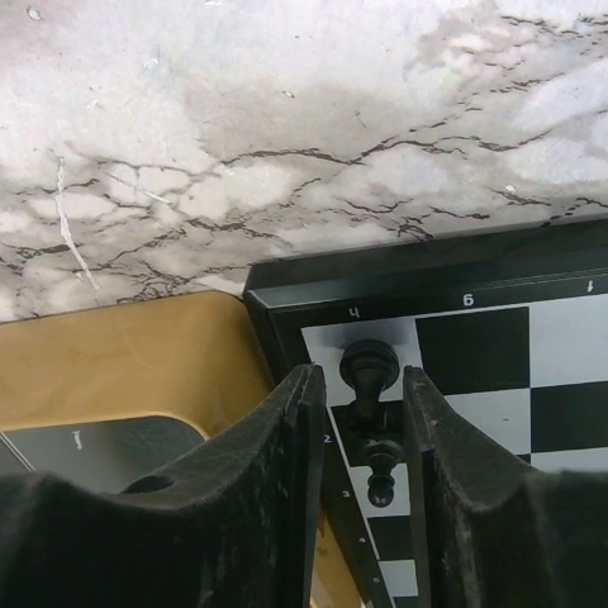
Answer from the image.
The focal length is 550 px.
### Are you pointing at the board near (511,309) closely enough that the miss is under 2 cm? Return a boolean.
false

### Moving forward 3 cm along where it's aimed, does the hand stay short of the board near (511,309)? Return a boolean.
false

